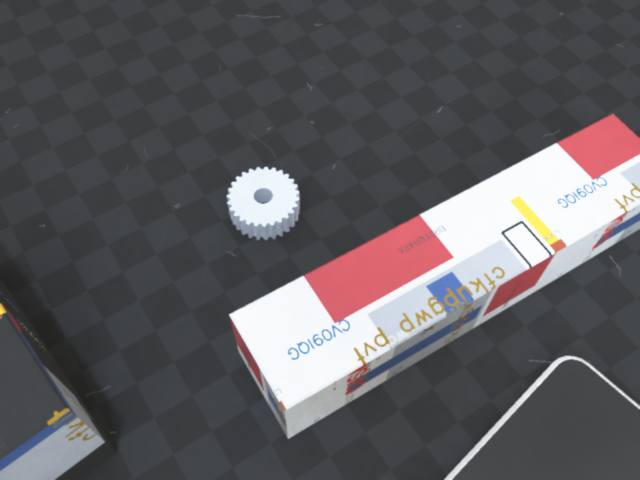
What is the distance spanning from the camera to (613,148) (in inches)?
11.70

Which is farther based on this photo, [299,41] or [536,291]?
[299,41]

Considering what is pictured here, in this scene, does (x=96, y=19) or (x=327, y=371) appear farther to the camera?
(x=96, y=19)

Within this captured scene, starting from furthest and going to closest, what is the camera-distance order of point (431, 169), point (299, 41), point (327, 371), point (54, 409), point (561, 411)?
point (299, 41) > point (431, 169) > point (561, 411) > point (327, 371) > point (54, 409)

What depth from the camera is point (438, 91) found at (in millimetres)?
370

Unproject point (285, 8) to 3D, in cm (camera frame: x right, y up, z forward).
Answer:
(-2.1, 14.2, 40.4)

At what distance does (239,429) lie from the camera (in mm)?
273

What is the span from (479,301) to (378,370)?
0.161 ft

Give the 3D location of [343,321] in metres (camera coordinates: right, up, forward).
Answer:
(0.009, -0.031, 0.253)

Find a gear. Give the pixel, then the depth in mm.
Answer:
(259,193), 323 mm

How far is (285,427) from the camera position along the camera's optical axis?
10.21 inches

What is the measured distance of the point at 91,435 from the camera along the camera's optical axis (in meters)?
0.240

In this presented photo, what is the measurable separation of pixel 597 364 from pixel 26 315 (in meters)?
0.256

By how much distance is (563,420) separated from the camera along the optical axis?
10.54 inches

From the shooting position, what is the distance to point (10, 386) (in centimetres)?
21.9

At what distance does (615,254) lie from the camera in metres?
0.317

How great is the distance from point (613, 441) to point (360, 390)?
103 millimetres
